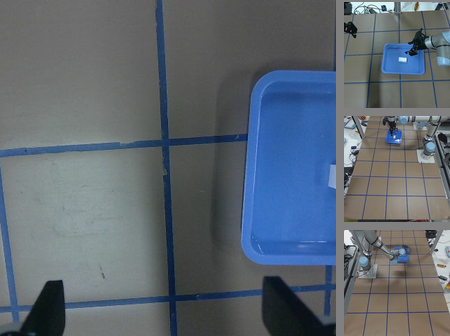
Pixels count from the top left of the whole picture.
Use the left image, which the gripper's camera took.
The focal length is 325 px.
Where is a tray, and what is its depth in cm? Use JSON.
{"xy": [288, 176], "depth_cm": 46.6}
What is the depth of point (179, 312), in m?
0.499
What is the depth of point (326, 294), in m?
0.498
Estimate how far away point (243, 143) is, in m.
0.459
